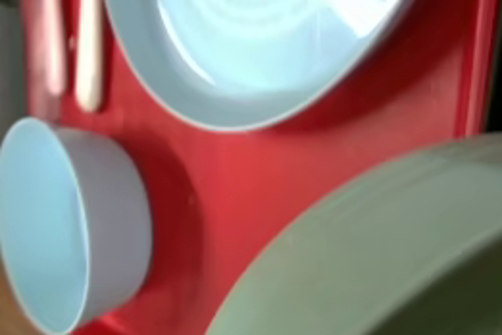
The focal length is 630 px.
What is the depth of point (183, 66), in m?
0.28
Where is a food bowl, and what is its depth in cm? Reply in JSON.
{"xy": [62, 226], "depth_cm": 39.0}
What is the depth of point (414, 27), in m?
0.20
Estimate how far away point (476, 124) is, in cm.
17.5
